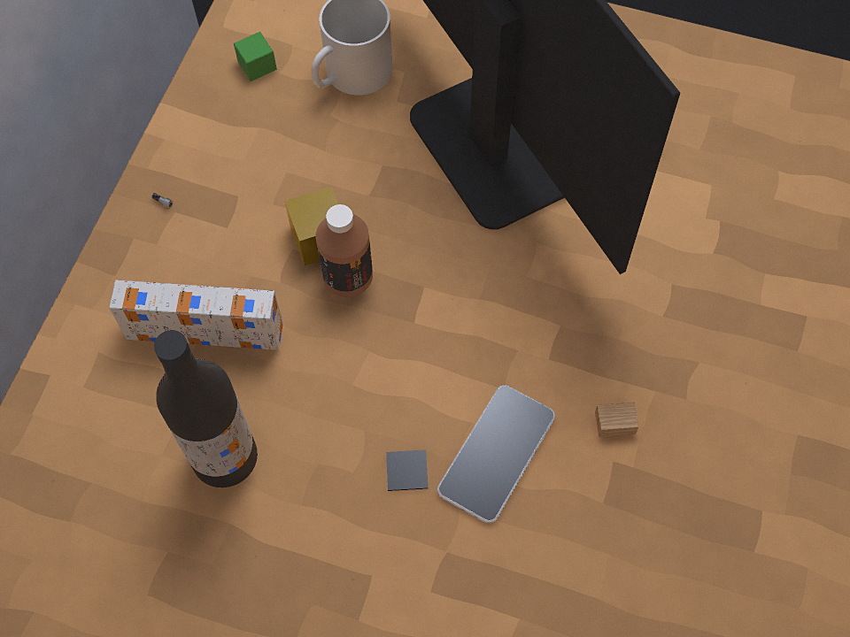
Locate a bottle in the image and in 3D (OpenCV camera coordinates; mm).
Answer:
(204, 414), at (-217, 94, 1132)

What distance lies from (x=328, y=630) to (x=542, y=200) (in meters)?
0.591

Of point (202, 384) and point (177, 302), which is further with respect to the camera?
point (177, 302)

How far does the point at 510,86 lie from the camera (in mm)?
1351

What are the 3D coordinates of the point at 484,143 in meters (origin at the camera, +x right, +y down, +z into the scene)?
(0.076, -0.222, 1.465)

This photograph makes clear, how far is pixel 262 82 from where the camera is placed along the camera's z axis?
156.1cm

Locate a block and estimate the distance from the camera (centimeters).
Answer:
(616, 419), 131.5 centimeters

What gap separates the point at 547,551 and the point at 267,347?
0.406 meters

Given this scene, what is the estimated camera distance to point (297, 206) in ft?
4.598

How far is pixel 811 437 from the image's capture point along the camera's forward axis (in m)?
1.327

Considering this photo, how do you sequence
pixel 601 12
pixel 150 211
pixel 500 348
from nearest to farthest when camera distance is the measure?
pixel 601 12 → pixel 500 348 → pixel 150 211

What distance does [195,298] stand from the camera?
1.318 metres

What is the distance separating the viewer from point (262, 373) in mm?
1369

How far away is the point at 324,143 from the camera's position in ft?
4.971

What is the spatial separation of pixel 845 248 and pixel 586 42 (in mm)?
507

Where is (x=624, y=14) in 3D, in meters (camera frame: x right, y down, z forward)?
(0.279, -0.424, 1.608)

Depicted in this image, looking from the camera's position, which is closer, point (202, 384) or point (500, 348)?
point (202, 384)

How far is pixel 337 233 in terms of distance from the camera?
131.0 centimetres

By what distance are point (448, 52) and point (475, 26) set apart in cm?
27.2
